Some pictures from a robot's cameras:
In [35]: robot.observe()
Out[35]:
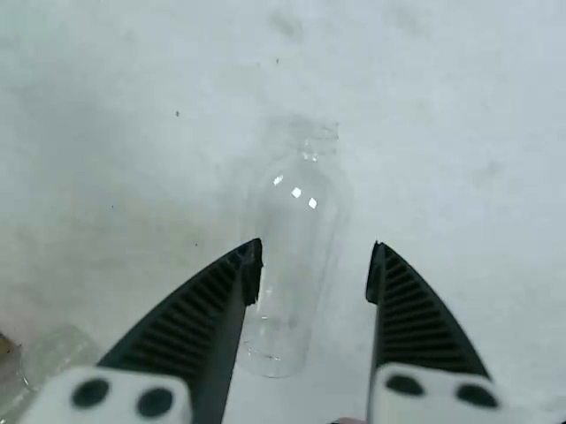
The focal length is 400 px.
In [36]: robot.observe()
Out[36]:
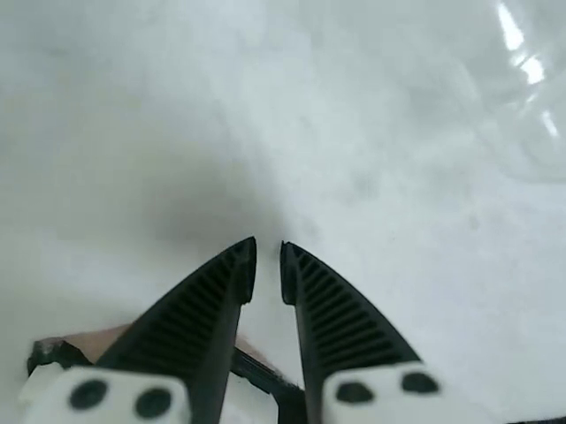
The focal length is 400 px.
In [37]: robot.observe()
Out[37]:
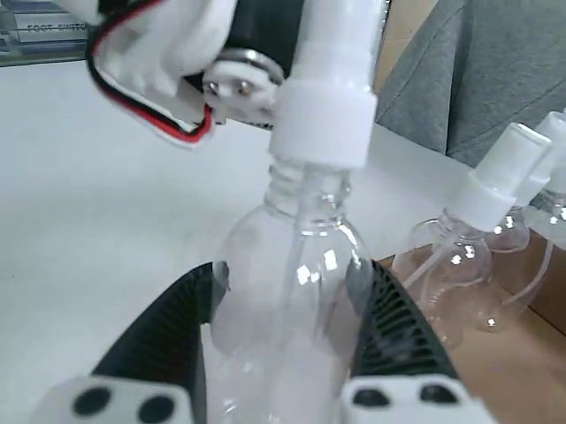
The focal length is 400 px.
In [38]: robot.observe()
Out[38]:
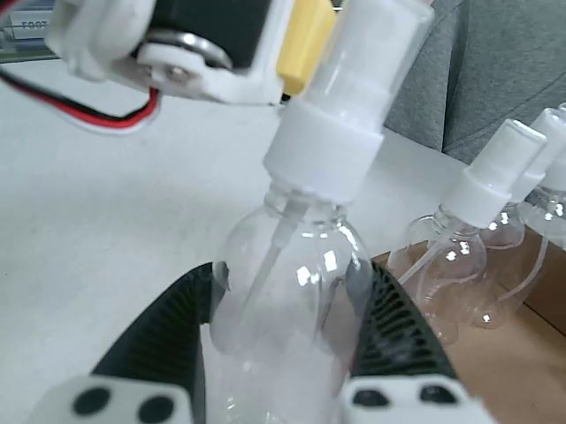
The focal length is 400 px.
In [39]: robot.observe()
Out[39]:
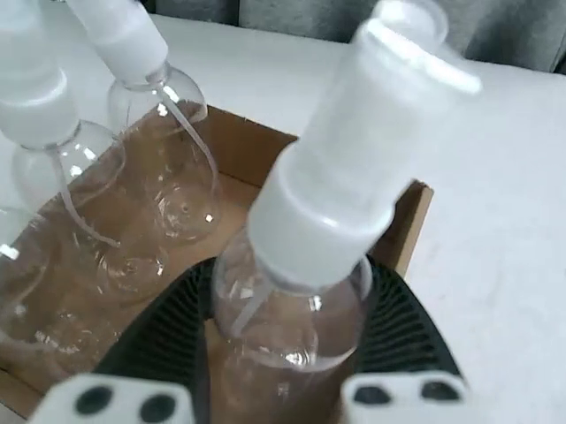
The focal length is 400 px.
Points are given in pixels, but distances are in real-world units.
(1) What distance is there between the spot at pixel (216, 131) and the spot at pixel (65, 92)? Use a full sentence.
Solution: The distance of the spot at pixel (216, 131) from the spot at pixel (65, 92) is about 117mm.
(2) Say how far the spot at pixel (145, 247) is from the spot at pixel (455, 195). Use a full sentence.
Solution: Taking depth into account, the spot at pixel (145, 247) and the spot at pixel (455, 195) are 197mm apart.
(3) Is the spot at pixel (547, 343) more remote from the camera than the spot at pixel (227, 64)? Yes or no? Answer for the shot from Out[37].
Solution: Yes
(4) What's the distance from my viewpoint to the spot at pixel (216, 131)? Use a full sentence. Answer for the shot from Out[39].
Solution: Along the camera's viewing axis, the spot at pixel (216, 131) is 235mm out.
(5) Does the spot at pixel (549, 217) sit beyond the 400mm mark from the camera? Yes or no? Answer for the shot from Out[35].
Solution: No
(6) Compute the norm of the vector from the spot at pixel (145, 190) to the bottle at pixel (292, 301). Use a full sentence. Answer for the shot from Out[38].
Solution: A straight line from the spot at pixel (145, 190) to the bottle at pixel (292, 301) would be 263mm long.
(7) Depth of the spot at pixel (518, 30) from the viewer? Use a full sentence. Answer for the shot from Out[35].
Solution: Along the camera's viewing axis, the spot at pixel (518, 30) is 173mm out.
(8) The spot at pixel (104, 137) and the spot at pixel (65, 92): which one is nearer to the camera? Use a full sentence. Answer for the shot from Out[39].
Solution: Looking at the spot at pixel (104, 137) and the spot at pixel (65, 92), the camera sits closer to the spot at pixel (65, 92).
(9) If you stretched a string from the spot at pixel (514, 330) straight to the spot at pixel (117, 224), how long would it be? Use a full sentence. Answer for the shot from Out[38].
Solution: Going straight from the spot at pixel (514, 330) to the spot at pixel (117, 224) covers 290mm.
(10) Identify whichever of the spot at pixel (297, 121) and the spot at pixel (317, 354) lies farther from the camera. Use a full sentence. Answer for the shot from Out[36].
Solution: Looking at the spot at pixel (297, 121) and the spot at pixel (317, 354), the one further back is the spot at pixel (297, 121).
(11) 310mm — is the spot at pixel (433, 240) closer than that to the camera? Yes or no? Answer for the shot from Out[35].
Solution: Yes
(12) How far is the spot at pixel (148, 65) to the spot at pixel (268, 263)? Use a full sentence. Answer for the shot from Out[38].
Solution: Measured in 3D, the distance from the spot at pixel (148, 65) to the spot at pixel (268, 263) is 54mm.
